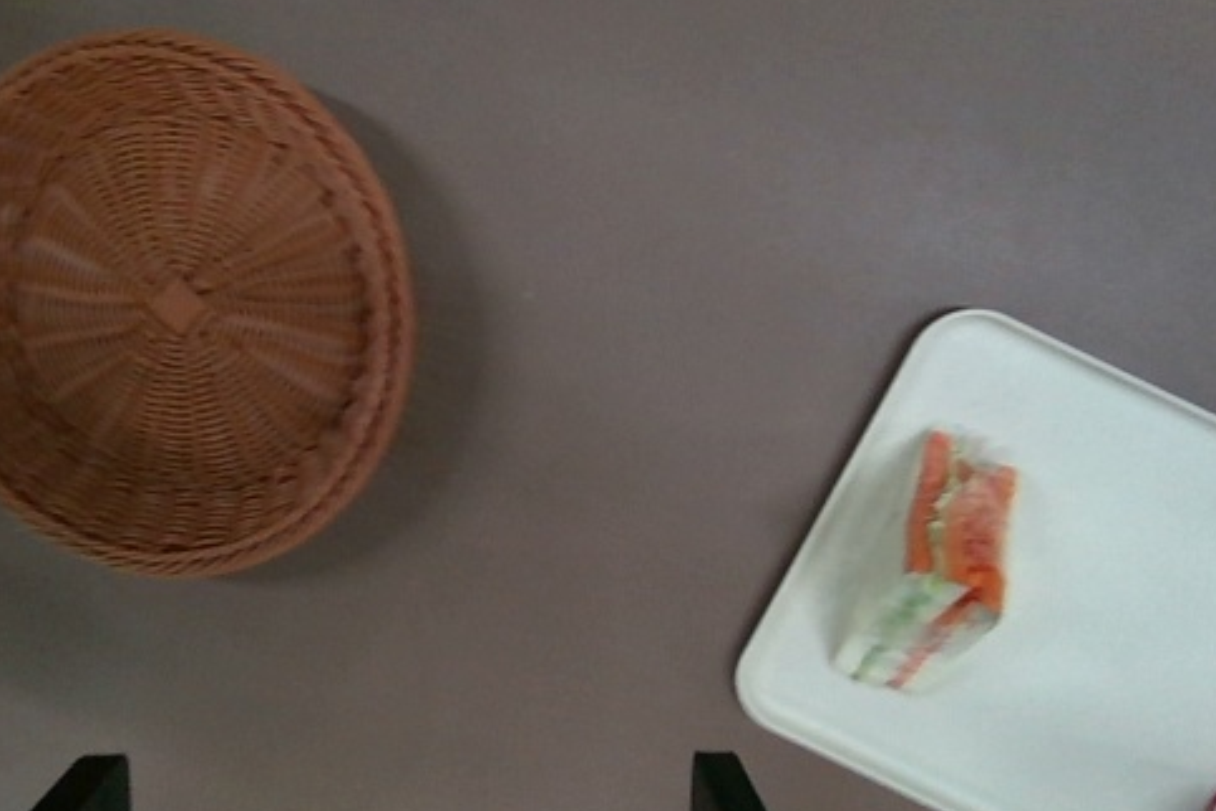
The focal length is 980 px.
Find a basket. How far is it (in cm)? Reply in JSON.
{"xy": [162, 311], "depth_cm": 55.8}
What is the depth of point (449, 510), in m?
0.573
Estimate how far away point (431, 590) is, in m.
0.583
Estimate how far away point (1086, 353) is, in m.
0.514
